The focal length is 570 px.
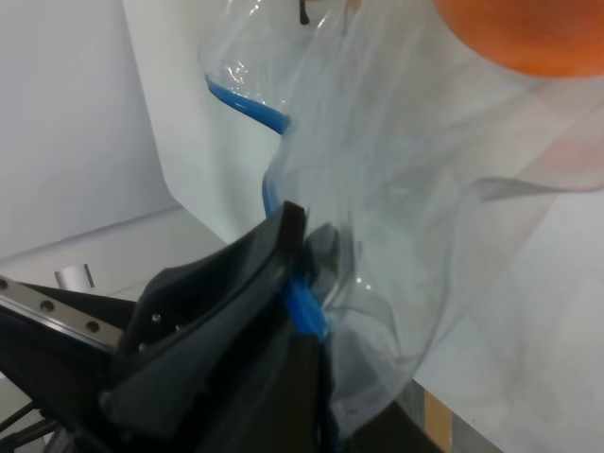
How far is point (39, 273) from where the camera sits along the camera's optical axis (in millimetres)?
1266

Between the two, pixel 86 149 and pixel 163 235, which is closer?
pixel 86 149

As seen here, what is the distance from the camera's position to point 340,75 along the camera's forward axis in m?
0.362

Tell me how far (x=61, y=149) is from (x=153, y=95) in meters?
0.176

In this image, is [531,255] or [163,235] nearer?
[531,255]

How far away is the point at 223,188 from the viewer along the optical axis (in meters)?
0.615

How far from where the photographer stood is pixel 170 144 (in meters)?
0.730

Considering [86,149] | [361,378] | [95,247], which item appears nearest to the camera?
[361,378]

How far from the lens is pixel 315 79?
1.272 feet

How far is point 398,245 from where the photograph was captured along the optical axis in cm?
35.5

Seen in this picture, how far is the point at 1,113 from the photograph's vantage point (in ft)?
2.449

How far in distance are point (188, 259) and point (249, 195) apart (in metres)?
0.915

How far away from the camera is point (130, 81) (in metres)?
0.804

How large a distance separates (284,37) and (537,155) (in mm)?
214

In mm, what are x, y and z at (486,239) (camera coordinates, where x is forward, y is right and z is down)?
(305, 97, 7)

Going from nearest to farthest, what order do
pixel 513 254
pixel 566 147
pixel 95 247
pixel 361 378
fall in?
pixel 361 378 < pixel 566 147 < pixel 513 254 < pixel 95 247

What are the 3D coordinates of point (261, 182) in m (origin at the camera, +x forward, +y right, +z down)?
(0.526, -0.037, -0.041)

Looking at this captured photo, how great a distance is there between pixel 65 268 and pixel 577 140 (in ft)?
4.036

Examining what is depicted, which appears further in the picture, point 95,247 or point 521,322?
point 95,247

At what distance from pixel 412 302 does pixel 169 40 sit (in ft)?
1.341

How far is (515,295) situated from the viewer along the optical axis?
0.991ft

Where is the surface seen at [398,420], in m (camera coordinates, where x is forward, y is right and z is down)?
(0.083, 0.014, 0.028)

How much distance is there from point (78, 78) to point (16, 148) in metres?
0.124
